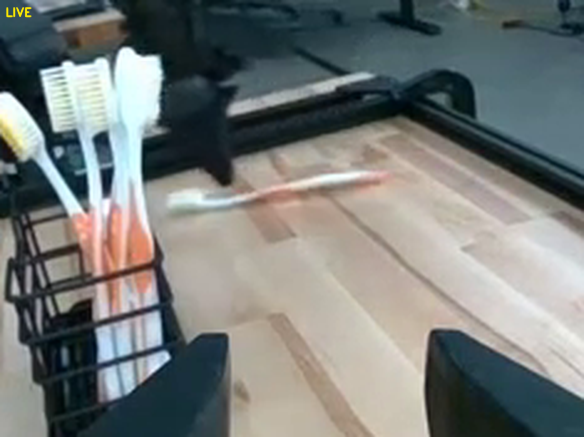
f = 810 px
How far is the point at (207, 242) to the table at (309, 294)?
126 millimeters
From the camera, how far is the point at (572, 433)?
74 millimeters
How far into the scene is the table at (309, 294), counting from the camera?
524 millimeters
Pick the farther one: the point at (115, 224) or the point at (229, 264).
the point at (229, 264)
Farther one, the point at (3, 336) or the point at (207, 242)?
the point at (207, 242)
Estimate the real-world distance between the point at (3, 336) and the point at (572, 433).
510 millimeters
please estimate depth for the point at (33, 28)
672 millimeters
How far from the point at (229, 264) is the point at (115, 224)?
209 millimeters
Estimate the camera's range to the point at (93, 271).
378 millimeters
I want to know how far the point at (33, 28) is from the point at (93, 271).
369 millimeters
